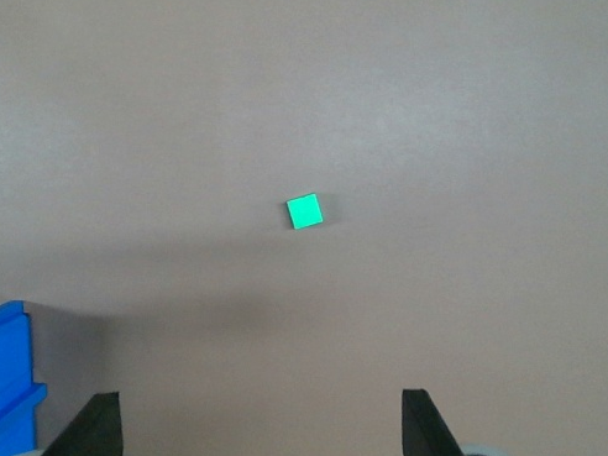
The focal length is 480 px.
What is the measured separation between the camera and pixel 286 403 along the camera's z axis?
0.632m

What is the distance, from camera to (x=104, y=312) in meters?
0.626

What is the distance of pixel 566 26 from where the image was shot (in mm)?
567

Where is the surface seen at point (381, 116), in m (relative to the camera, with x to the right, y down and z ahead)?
(0.094, -0.136, 0.586)

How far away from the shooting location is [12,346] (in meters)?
0.589

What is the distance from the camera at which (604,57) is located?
57.0 centimetres

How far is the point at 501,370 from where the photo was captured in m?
0.618

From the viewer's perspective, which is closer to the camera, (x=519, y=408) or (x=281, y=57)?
(x=281, y=57)

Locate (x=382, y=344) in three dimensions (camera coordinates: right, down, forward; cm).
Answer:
(10.1, 15.0, 61.9)

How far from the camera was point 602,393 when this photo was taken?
61.7 centimetres

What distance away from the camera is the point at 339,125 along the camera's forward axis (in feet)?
1.934

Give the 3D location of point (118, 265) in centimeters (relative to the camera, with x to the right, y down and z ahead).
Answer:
(-24.3, 4.8, 61.8)

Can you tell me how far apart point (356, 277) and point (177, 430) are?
32.0 centimetres

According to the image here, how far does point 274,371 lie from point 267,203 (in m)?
0.221

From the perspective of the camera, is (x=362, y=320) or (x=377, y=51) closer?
(x=377, y=51)

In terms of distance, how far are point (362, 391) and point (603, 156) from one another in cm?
41.8

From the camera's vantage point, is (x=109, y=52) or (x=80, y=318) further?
(x=80, y=318)

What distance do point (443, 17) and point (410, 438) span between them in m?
0.549

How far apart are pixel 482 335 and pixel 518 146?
0.241 meters

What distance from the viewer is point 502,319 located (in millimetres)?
610

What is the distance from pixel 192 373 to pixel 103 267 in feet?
0.599
